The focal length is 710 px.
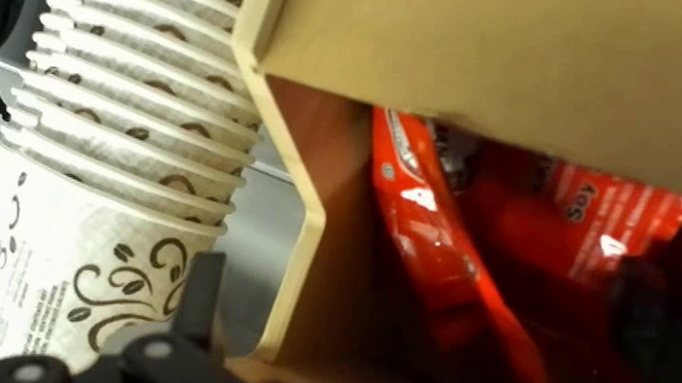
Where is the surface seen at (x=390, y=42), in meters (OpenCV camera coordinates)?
(0.010, -0.030, 0.145)

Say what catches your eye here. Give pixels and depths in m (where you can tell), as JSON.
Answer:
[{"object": "orange-red packet", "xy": [434, 235]}, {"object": "side wall", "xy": [331, 253], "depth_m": 0.218}]

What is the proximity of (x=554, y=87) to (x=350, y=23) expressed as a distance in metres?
0.045

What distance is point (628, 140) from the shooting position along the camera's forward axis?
0.396 ft

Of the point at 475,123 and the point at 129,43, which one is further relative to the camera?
the point at 129,43

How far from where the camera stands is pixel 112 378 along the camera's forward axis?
110mm

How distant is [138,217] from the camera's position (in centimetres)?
24.5

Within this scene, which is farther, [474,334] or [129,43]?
[129,43]

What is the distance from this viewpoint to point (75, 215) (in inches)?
9.52

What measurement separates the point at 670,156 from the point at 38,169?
205mm

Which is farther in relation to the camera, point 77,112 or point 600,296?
point 77,112

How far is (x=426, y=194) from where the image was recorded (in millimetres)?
197

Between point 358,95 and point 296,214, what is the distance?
296mm

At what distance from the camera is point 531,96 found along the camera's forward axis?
0.129 meters

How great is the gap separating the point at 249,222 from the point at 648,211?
321 mm

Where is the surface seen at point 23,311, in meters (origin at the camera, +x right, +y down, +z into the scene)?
(-0.115, 0.043, 0.249)

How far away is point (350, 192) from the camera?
0.704 feet

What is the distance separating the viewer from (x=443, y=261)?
0.203 metres
